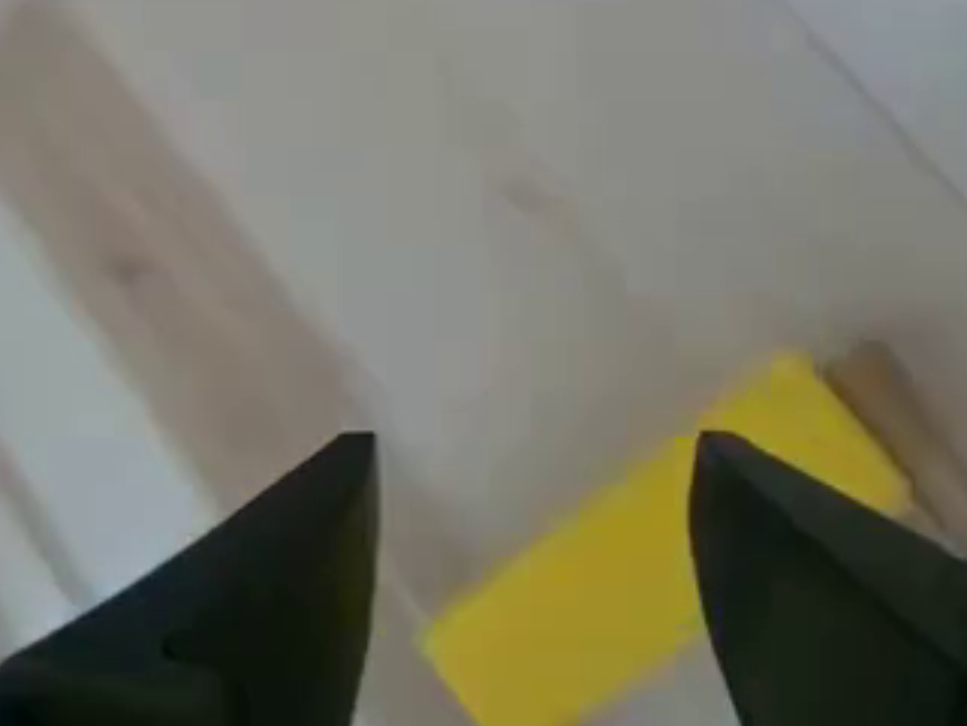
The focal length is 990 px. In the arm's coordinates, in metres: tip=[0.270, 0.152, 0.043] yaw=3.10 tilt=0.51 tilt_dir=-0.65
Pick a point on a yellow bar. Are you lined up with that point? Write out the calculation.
Yellow bar: at (661, 558)
Going straight down, the gripper lands at: (649, 404)
Gap right in the image ≈ 0.005 m
Gap up in the image ≈ -0.020 m
Image right, in the arm's axes = (cos(yaw), sin(yaw)) = (cos(3.10), sin(3.10)) = (-0.999, 0.042)
Image up, in the arm's axes = (-sin(yaw), cos(yaw)) = (-0.042, -0.999)
Move = gap right · image right + gap up · image up = 0.005 · (-0.999, 0.042) + (-0.020) · (-0.042, -0.999) = (-0.004, 0.020) m
New position = tip + move = (0.270, 0.152) + (-0.004, 0.020) = (0.266, 0.172) m
Length of the move = √((-0.004)² + 0.020²) = 0.02040 m
Lined up (within 0.02 m)? 0.02040 ≥ 0.02, so no
